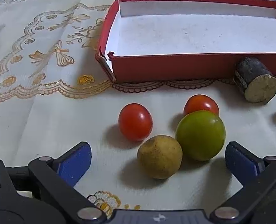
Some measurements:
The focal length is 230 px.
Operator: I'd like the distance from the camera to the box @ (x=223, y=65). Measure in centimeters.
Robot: about 20.5cm
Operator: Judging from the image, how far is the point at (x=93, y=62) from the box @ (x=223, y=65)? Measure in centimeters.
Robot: about 14.2cm
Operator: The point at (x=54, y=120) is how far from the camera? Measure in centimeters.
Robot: about 19.0cm
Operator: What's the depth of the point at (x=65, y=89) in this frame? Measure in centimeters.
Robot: about 22.4cm
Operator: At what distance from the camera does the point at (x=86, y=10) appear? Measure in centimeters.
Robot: about 38.6cm
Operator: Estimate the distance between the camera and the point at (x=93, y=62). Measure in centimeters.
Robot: about 25.8cm
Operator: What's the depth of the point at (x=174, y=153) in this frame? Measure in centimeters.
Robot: about 13.7cm
